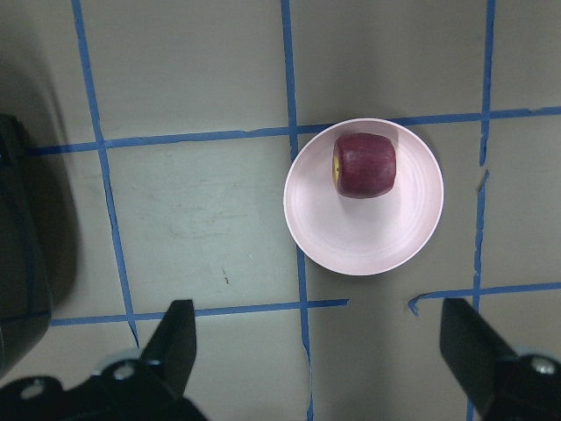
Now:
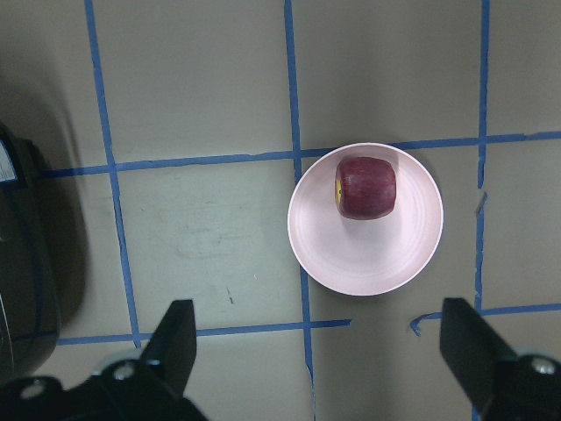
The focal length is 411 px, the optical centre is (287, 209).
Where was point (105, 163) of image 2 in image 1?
[93, 140]
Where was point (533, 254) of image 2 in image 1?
[534, 233]
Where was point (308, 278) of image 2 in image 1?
[305, 258]
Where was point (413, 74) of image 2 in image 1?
[415, 46]
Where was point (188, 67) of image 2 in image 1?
[178, 37]
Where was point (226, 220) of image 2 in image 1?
[220, 199]
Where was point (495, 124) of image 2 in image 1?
[499, 98]
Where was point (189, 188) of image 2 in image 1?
[182, 165]
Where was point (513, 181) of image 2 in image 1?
[516, 158]
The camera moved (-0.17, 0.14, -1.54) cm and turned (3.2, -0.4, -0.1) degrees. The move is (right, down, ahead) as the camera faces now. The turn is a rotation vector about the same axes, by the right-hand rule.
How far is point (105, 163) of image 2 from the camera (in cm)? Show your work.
Match in image 1: (93, 140)
Lens distortion: small
With the camera's turn undone = (93, 140) rotated by (-3.2, 0.4, 0.1) degrees = (98, 163)
Disparity in x = 98 - 105 = -7 px, too small to triangulate
Depth ≈ 52.7 cm
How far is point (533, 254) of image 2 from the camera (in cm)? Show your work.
Match in image 1: (534, 233)
Lens distortion: small
With the camera's turn undone = (534, 233) rotated by (-3.2, 0.4, 0.1) degrees = (539, 257)
Disparity in x = 539 - 533 = 6 px, too small to triangulate
Depth ≈ 55.7 cm
